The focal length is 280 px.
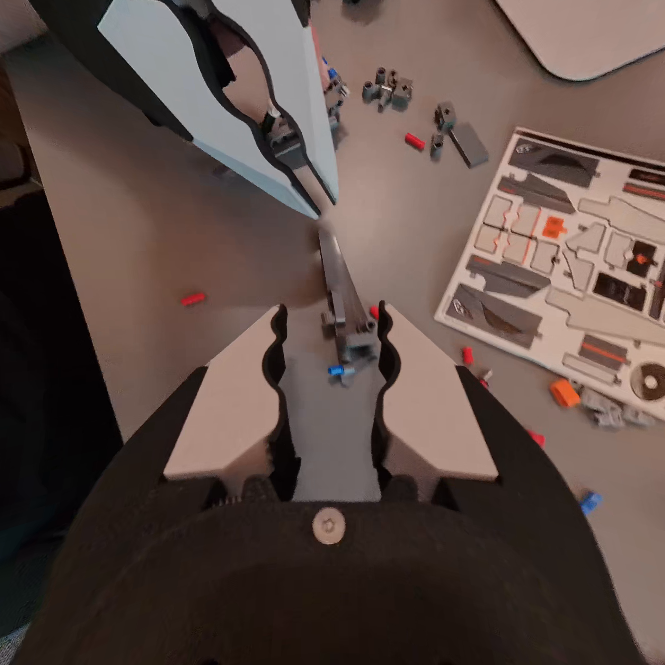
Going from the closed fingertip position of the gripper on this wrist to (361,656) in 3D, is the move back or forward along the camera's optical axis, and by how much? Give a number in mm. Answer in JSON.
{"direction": "back", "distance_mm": 116}

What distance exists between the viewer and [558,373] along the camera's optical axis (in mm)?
176

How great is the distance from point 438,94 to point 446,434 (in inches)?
10.26

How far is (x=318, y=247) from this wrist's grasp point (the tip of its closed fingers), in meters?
0.065

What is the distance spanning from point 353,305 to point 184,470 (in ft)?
0.473

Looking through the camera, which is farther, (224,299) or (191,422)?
(224,299)

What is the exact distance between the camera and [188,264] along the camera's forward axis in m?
0.199

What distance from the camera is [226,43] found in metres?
0.140

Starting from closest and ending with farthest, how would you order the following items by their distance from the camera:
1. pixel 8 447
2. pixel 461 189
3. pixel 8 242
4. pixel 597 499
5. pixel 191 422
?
pixel 191 422
pixel 597 499
pixel 461 189
pixel 8 447
pixel 8 242

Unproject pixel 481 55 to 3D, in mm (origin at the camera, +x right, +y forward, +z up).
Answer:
(118, 220, 218)

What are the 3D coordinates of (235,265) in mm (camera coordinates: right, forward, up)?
(-69, 198, 48)

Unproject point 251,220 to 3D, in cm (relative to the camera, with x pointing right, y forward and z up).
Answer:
(-5.9, 20.3, 8.1)

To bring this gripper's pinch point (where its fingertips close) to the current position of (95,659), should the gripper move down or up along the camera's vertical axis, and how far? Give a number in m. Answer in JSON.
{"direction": "down", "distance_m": 0.057}

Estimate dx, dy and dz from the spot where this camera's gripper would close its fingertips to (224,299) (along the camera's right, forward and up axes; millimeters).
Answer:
(-76, 41, 8)

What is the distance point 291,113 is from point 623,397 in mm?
242

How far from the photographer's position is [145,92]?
111 millimetres

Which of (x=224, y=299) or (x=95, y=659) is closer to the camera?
(x=95, y=659)

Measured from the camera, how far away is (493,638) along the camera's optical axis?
0.038m

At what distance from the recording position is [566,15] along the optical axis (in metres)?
0.219

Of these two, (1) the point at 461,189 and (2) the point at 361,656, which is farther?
(1) the point at 461,189

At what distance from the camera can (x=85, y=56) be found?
0.104 meters

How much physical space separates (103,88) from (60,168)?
75 millimetres

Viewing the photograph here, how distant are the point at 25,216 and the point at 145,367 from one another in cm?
34.0

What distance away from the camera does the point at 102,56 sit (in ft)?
0.342

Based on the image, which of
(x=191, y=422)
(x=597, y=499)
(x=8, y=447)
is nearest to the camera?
(x=191, y=422)

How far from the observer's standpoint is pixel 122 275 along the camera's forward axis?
7.81 inches

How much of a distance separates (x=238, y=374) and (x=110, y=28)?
133 millimetres
